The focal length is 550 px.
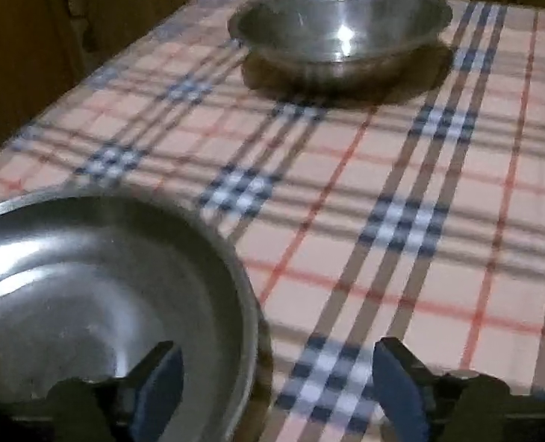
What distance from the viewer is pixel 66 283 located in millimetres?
276

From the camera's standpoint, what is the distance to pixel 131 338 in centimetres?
23.5

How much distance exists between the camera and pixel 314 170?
338 mm

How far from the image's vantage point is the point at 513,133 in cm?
33.7

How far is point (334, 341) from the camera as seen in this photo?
0.244 metres

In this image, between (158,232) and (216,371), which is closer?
(216,371)

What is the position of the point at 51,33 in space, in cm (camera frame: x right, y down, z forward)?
(-43.2, -36.6, 98.7)

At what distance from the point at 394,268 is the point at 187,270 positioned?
10.0 centimetres

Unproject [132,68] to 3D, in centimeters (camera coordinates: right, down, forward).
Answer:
(-12.6, -13.7, 47.9)

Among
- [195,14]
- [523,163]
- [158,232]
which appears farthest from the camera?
[195,14]

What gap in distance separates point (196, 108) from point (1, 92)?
805 millimetres

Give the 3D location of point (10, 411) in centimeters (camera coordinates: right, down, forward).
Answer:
(-4.3, 3.1, 8.0)

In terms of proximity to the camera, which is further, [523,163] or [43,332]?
[523,163]

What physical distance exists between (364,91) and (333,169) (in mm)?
94

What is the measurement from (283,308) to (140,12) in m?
0.813

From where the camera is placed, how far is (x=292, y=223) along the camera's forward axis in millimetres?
305

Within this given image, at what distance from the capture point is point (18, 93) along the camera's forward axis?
103.8 centimetres

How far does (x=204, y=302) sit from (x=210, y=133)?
0.172 meters

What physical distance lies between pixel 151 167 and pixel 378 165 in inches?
5.80

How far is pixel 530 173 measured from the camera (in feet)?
1.003

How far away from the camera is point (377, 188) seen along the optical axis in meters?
0.316

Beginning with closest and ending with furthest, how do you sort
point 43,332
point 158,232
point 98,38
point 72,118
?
point 43,332 < point 158,232 < point 72,118 < point 98,38

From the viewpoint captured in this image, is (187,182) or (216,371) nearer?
(216,371)
